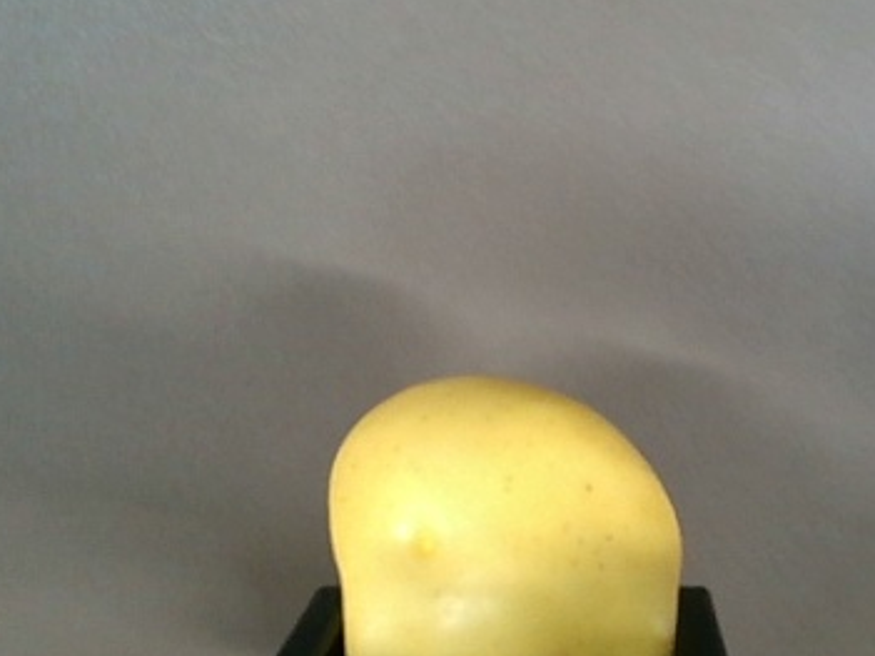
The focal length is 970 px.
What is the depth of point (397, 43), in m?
0.20
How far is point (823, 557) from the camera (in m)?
0.23
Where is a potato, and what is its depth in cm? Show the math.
Pixel: (497, 557)
Edges: (345, 639), (674, 639)
Size in the image = 674 - 345 = 329 px
Actual size ~ 4.9 cm
Distance = focal length * actual size / size in the image = 970 * 4.9 / 329 = 14.4 cm
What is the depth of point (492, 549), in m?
0.14
